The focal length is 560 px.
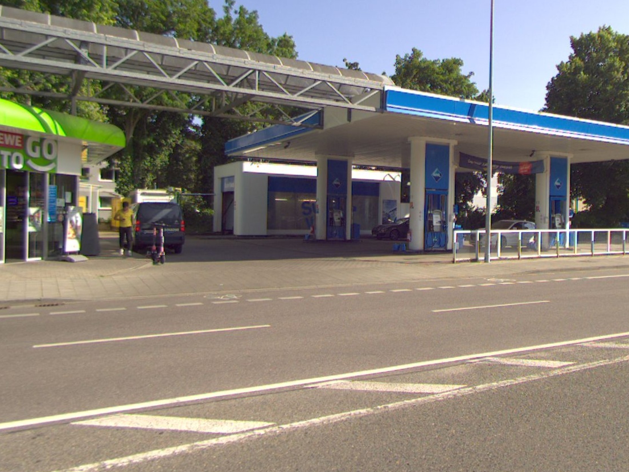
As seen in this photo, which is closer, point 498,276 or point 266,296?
point 266,296

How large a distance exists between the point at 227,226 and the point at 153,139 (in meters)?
8.65

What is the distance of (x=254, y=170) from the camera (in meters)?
35.0

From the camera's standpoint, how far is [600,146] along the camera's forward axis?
26.0 meters

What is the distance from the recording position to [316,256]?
18.7 m

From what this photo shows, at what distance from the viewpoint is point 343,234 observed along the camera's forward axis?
104 feet

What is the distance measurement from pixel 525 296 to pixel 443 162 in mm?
13741

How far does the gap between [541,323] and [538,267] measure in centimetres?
1090

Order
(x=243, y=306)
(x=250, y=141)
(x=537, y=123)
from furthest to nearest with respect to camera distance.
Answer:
(x=250, y=141) > (x=537, y=123) > (x=243, y=306)

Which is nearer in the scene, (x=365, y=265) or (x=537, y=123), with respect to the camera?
(x=365, y=265)

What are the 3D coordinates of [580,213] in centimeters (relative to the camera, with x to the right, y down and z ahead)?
(2684, -218, 5443)

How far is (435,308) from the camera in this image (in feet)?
30.3

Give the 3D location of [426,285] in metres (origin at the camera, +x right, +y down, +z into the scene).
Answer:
(2.55, 1.08, 12.66)

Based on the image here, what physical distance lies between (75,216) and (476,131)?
15170 mm

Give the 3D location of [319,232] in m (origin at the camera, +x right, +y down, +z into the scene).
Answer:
(0.32, -0.19, 31.29)

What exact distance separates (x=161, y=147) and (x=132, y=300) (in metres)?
32.9

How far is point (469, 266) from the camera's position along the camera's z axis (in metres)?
17.2

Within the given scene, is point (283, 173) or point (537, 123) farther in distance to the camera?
point (283, 173)

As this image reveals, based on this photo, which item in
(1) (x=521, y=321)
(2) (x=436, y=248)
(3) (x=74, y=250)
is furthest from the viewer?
(2) (x=436, y=248)

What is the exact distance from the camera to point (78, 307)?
981 centimetres

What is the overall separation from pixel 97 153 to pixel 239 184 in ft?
42.5

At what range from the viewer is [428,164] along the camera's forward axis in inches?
921

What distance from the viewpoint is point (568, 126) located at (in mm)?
21907
